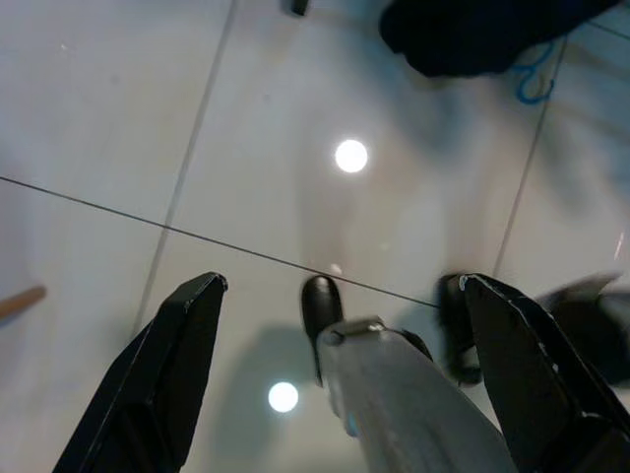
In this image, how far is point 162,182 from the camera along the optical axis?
62.8 centimetres

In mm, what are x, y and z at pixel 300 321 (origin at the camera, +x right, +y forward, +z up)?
(-29, 650, -139)

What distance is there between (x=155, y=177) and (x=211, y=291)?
0.581 m

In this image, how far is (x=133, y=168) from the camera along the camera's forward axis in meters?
0.621

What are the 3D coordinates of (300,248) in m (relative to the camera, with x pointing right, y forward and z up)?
(-0.029, 0.655, -0.021)

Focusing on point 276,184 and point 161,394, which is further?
point 276,184

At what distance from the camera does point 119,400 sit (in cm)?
6.7

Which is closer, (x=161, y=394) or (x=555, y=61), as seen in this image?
(x=161, y=394)

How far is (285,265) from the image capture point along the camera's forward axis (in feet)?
2.134

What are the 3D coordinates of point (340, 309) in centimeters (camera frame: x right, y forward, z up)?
(3.5, 64.9, -12.0)

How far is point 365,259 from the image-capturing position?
2.192 ft

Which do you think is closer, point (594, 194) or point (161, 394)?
point (161, 394)

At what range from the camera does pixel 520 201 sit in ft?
2.376

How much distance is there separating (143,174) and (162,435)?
61.7 centimetres

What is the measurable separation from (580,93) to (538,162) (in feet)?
0.557

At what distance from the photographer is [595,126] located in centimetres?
77.6

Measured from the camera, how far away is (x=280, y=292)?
64.7 centimetres

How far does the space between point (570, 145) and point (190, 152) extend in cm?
69.8

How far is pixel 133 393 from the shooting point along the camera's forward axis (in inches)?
2.67

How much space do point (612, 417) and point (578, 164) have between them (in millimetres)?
846

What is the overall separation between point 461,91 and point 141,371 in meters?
0.767
